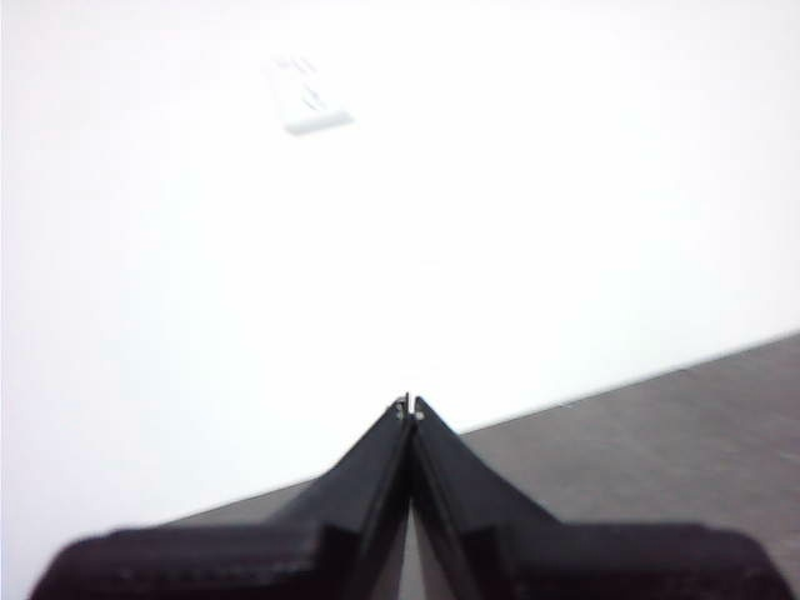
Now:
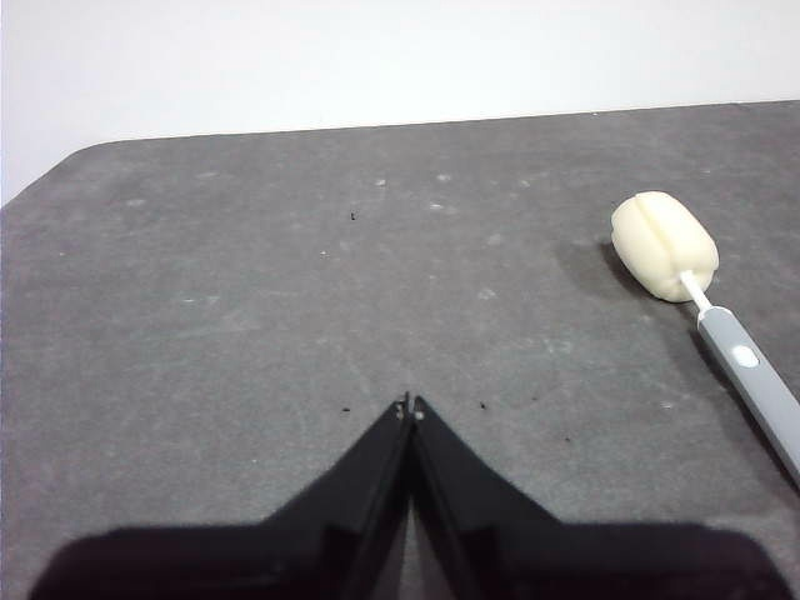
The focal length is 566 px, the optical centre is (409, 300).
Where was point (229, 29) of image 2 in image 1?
[236, 416]
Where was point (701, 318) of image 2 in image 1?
out of view
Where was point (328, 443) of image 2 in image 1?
out of view
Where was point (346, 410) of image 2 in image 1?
out of view
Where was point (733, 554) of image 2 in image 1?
on the gripper
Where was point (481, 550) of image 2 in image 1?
on the gripper
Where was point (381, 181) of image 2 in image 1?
hidden
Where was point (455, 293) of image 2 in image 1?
out of view
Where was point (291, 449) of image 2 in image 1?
out of view
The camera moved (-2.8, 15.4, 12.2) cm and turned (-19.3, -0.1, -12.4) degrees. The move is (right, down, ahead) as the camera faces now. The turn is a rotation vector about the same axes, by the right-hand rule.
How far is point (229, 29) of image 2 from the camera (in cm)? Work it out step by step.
Same point in image 1: (236, 416)
Lens distortion: small
With the camera's turn undone = (236, 416) rotated by (19.3, 0.1, 12.4) degrees = (237, 185)
Disparity in y = 185 − 29 = 156 px
Pixels from centre = 185 − 300 = -115 px
Depth = (focal length × move down − pixels from centre × move ahead) / disparity = (566 × 15.4 − (-115) × 12.2) / 156 = (8716.4 − (-1403)) / 156 = 10119.4 / 156 = 64.9 cm
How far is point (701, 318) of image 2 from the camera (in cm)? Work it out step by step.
Same point in image 1: out of view, so can't triangulate
Estimated depth ≈ 32.6 cm
